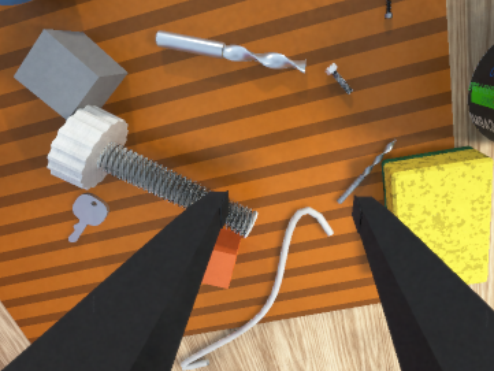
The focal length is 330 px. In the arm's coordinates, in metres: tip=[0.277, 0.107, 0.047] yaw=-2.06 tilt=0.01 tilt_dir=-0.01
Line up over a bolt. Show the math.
Bolt: pixel (338, 78)
Going straight down, the gripper lands at: (292, 159)
Offset right in the picture ≈ 0.027 m
Offset up in the picture ≈ 0.054 m
Picture right, in the arm's axes = (cos(yaw), sin(yaw)) = (cos(-2.06), sin(-2.06)) = (-0.470, -0.883)
Picture up, in the arm's axes = (-sin(yaw), cos(yaw)) = (0.883, -0.470)
Move = offset right · picture right + offset up · picture up = 0.027 · (-0.470, -0.883) + 0.054 · (0.883, -0.470) = (0.035, -0.049) m
Goal = tip + move = (0.277, 0.107) + (0.035, -0.049) = (0.312, 0.058) m
Distance to move = √(0.035² + (-0.049)²) = 0.060 m
Lined up to begin with (within 0.02 m)? 0.060 ≥ 0.02, so no
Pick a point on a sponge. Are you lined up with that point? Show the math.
Sponge: pixel (445, 204)
Going straight down, the gripper lands at: (292, 159)
Offset right in the picture ≈ 0.096 m
Offset up in the picture ≈ -0.017 m
Picture right, in the arm's axes = (cos(yaw), sin(yaw)) = (cos(-2.06), sin(-2.06)) = (-0.470, -0.883)
Picture up, in the arm's axes = (-sin(yaw), cos(yaw)) = (0.883, -0.470)
Move = offset right · picture right + offset up · picture up = 0.096 · (-0.470, -0.883) + (-0.017) · (0.883, -0.470) = (-0.060, -0.077) m
Goal = tip + move = (0.277, 0.107) + (-0.060, -0.077) = (0.217, 0.030) m
Distance to move = √((-0.060)² + (-0.077)²) = 0.098 m
Lined up (within 0.02 m)? 0.098 ≥ 0.02, so no
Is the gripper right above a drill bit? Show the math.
Drill bit: pixel (364, 173)
Going straight down, the gripper lands at: (292, 159)
Offset right in the picture ≈ 0.050 m
Offset up in the picture ≈ -0.007 m
Picture right, in the arm's axes = (cos(yaw), sin(yaw)) = (cos(-2.06), sin(-2.06)) = (-0.470, -0.883)
Picture up, in the arm's axes = (-sin(yaw), cos(yaw)) = (0.883, -0.470)
Move = offset right · picture right + offset up · picture up = 0.050 · (-0.470, -0.883) + (-0.007) · (0.883, -0.470) = (-0.030, -0.041) m
Goal = tip + move = (0.277, 0.107) + (-0.030, -0.041) = (0.247, 0.066) m
Distance to move = √((-0.030)² + (-0.041)²) = 0.051 m
Lined up (within 0.02 m)? 0.051 ≥ 0.02, so no
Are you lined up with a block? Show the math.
Block: pixel (222, 259)
Going straight down, the gripper lands at: (292, 159)
Offset right in the picture ≈ -0.045 m
Offset up in the picture ≈ -0.062 m
Picture right, in the arm's axes = (cos(yaw), sin(yaw)) = (cos(-2.06), sin(-2.06)) = (-0.470, -0.883)
Picture up, in the arm's axes = (-sin(yaw), cos(yaw)) = (0.883, -0.470)
Move = offset right · picture right + offset up · picture up = -0.045 · (-0.470, -0.883) + (-0.062) · (0.883, -0.470) = (-0.034, 0.069) m
Goal = tip + move = (0.277, 0.107) + (-0.034, 0.069) = (0.243, 0.176) m
Distance to move = √((-0.034)² + 0.069²) = 0.077 m
Lined up (within 0.02 m)? 0.077 ≥ 0.02, so no
